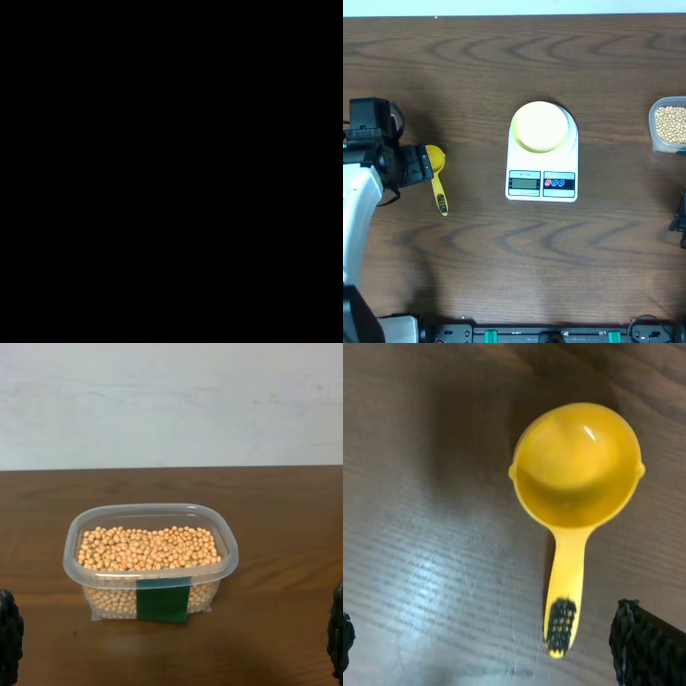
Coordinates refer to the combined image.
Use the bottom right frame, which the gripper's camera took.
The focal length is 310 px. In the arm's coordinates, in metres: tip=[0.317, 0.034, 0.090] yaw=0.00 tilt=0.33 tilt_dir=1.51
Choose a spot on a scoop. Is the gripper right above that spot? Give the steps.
Scoop: pixel (577, 467)
Spot straight below the gripper: (478, 549)
Gap right in the picture ≈ 0.058 m
Gap up in the picture ≈ 0.051 m
Picture right, in the arm's axes = (cos(yaw), sin(yaw)) = (cos(0.00), sin(0.00)) = (1.000, 0.000)
Picture up, in the arm's axes = (-sin(yaw), cos(yaw)) = (0.000, 1.000)
Move = gap right × picture right + gap up × picture up = 0.058 × (1.000, 0.000) + 0.051 × (0.000, 1.000) = (0.058, 0.051) m
Goal = tip + move = (0.317, 0.034) + (0.058, 0.051) = (0.375, 0.085) m
Distance to move = √(0.058² + 0.051²) = 0.077 m
Lined up (within 0.02 m)? 0.077 ≥ 0.02, so no
